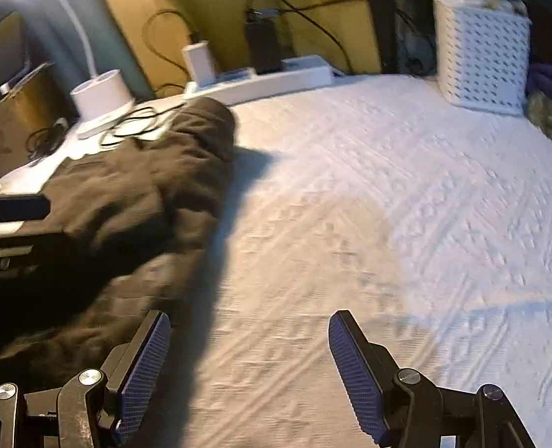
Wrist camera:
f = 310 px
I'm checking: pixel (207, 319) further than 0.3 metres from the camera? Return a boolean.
False
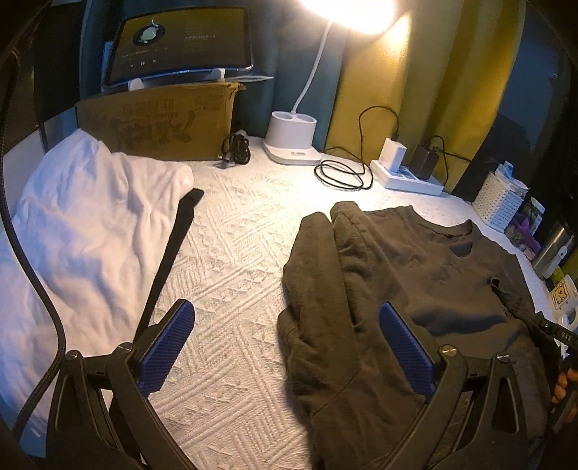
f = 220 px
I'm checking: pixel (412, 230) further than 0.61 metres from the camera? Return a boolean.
False
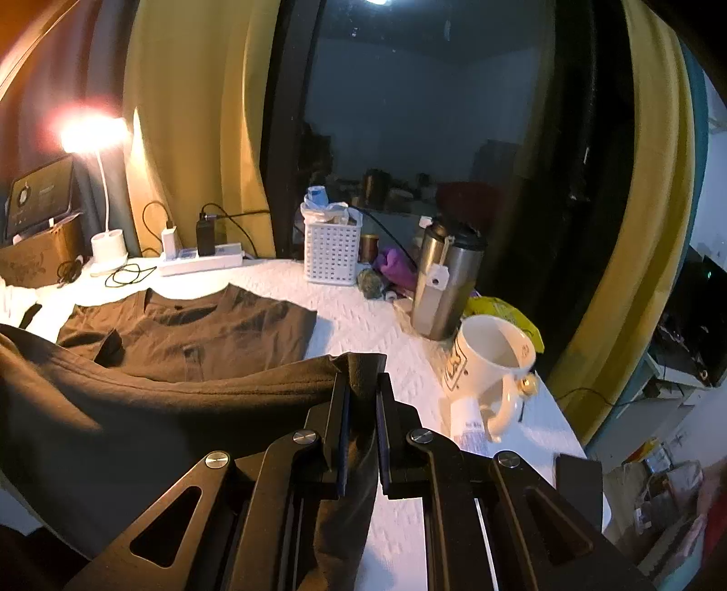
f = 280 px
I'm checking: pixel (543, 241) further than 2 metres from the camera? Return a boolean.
False
